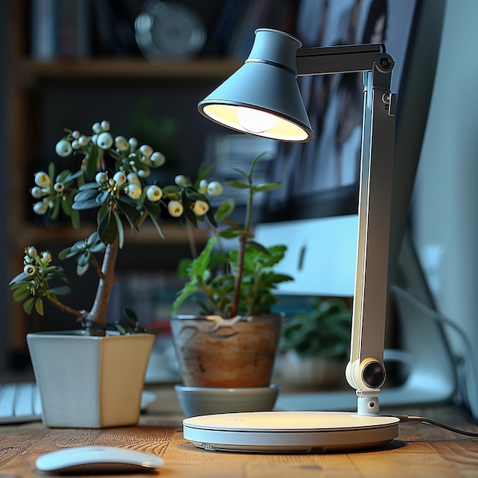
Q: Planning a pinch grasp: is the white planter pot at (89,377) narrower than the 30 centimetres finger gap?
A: yep
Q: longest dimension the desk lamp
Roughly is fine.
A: around 37 centimetres
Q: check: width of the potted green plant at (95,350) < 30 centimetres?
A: yep
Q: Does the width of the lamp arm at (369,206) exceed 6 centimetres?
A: nope
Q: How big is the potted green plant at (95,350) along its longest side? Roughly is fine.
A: It's 32 centimetres long.
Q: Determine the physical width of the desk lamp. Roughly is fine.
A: 20 centimetres, roughly.
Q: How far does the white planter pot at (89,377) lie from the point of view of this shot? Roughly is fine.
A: That's 119 centimetres.
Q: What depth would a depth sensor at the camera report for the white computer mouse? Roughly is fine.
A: Maybe 94 centimetres.
